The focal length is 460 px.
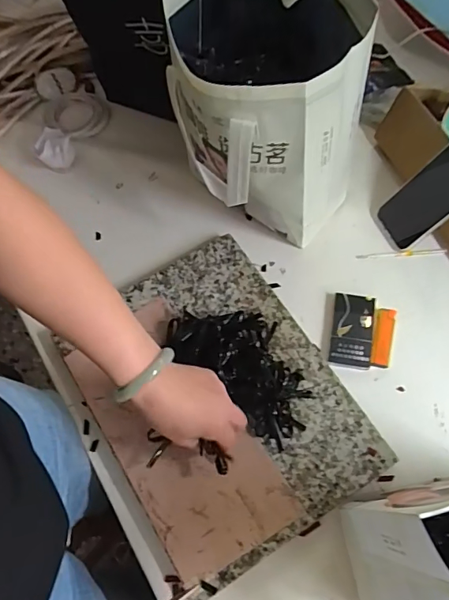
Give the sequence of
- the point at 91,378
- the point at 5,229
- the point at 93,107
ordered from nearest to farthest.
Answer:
the point at 5,229 < the point at 91,378 < the point at 93,107

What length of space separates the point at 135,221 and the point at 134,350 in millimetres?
361

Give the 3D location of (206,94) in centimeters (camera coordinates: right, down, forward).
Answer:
(-1.6, -19.0, 45.4)

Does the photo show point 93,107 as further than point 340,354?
Yes

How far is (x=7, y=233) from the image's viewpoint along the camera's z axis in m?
0.33

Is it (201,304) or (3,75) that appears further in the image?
(3,75)

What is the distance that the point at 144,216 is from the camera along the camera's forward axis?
721 mm

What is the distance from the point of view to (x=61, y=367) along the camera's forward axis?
61.3 cm

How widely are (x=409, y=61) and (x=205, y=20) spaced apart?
1.356 ft

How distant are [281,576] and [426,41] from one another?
0.81m

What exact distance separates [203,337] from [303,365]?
0.433ft

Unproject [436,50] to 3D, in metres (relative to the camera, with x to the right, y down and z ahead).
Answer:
(0.338, -0.392, 0.745)

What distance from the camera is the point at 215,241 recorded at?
66.1cm

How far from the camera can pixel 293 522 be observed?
0.49 meters

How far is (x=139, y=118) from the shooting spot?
0.80m

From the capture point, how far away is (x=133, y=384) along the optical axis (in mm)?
407

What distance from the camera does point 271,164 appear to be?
0.52 meters

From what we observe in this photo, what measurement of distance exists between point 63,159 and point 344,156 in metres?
0.43

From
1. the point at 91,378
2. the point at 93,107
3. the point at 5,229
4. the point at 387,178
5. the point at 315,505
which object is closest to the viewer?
the point at 5,229

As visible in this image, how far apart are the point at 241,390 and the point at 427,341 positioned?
0.871ft

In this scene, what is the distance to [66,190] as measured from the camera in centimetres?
75.5

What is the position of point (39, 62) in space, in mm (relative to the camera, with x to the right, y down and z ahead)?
(-298, -382, 814)

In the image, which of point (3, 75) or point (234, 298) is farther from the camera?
point (3, 75)
